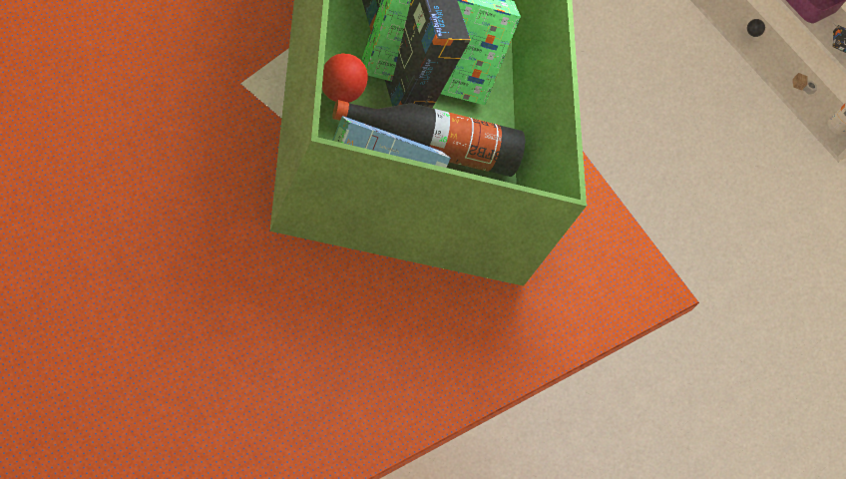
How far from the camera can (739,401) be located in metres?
3.242

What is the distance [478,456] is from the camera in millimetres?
2890

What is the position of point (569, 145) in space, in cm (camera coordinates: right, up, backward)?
(21.5, 13.9, -188.4)

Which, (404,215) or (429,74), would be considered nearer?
(404,215)

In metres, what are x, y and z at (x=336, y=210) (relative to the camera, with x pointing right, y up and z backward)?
(-0.122, 0.042, -1.812)

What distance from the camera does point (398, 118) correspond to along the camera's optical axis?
197.1cm

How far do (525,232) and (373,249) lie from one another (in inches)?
8.90

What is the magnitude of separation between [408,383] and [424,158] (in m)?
0.339

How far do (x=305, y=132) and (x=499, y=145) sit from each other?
0.384 m

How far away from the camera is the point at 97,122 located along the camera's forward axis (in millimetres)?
1859

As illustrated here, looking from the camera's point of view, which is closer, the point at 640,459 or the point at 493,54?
the point at 493,54

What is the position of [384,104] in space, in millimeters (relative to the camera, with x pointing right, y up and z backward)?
(-62, 218, -2067)

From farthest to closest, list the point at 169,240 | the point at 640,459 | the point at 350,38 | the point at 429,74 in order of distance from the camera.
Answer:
the point at 640,459 > the point at 350,38 > the point at 429,74 > the point at 169,240

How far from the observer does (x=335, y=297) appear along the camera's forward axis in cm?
183.5

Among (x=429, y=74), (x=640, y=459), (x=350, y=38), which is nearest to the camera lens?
(x=429, y=74)

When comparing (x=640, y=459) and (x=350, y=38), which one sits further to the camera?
(x=640, y=459)

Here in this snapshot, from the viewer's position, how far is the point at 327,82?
6.434 ft

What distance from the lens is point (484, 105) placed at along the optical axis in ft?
7.032

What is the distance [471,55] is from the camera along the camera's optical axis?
2.059 meters

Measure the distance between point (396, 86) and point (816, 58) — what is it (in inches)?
98.05

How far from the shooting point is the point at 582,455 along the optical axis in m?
2.988

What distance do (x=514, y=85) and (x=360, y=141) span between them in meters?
0.430

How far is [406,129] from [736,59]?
7.528 feet
